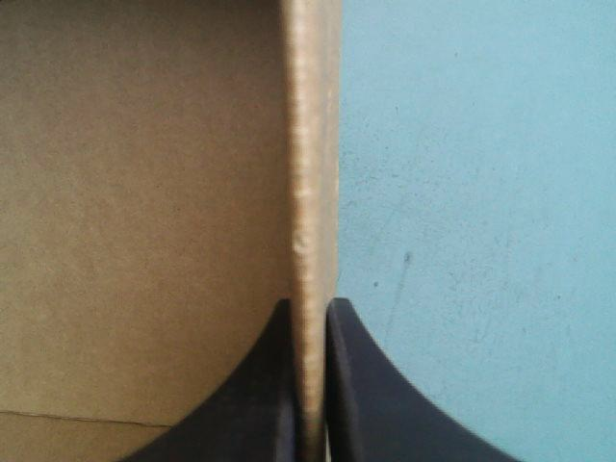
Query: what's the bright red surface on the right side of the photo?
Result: the surface on the right isn't red, it's light blue.
Query: Does the gap between the lens and the spot located at x=481, y=192 exceed 25 centimeters? Reply YES or NO.
Result: YES
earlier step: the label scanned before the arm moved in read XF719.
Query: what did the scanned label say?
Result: it read XF719
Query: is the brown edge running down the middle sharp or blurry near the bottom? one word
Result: blurry
Query: what is distance of the point at x=225, y=403 to the camera
Roughly is fine.
Result: 7 centimeters
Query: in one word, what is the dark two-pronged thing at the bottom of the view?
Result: gripper
Query: What depth does the camera see the point at x=477, y=346 at? Roughly is fine.
Result: 40 centimeters
